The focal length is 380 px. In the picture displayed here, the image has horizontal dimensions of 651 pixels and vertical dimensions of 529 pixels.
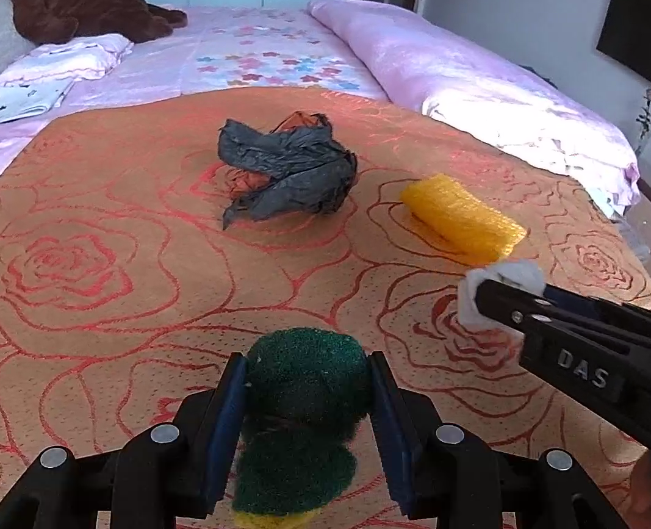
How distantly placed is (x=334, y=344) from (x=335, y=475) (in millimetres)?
39

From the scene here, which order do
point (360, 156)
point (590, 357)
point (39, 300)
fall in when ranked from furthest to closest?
point (360, 156) → point (39, 300) → point (590, 357)

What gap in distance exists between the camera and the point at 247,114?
1.108 feet

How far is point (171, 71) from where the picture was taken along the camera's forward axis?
31.57 inches

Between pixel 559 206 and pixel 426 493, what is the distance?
35.9cm

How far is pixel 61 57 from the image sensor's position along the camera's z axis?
0.718m

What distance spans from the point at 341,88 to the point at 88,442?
88.0 cm

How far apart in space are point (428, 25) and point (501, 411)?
5.736ft

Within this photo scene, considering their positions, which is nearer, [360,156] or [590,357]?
[590,357]

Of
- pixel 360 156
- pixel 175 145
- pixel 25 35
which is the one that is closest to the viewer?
pixel 175 145

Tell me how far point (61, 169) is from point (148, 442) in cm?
24.7

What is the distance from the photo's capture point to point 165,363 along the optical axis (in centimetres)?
14.6

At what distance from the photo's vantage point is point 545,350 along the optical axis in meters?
0.105

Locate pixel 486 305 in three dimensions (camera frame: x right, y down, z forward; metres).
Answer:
(0.082, 0.020, 0.177)

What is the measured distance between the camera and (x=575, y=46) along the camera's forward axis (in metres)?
1.775

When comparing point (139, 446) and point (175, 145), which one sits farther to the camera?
point (175, 145)

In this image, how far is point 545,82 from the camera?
109.3 centimetres

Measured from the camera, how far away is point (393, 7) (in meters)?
1.729

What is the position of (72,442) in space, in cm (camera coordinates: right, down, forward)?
(-9.8, 6.9, 11.0)

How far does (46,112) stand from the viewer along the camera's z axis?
60.3 cm

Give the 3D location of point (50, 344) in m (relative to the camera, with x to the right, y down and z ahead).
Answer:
(-0.125, 0.036, 0.136)

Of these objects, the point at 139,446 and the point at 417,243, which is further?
the point at 417,243

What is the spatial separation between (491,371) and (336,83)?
839mm
